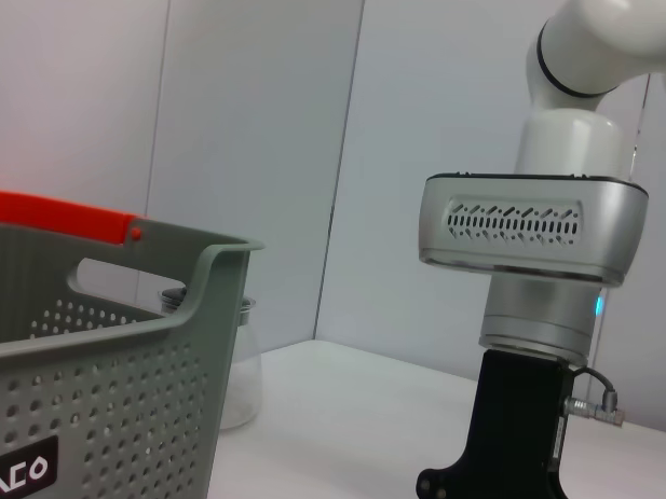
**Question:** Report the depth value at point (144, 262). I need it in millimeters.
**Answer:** 457 mm

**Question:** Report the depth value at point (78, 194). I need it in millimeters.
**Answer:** 583 mm

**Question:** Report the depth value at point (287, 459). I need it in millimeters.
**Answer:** 563 mm

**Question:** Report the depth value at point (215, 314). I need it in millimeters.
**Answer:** 361 mm

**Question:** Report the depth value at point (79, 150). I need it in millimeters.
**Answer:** 578 mm

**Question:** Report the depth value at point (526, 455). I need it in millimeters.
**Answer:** 373 mm

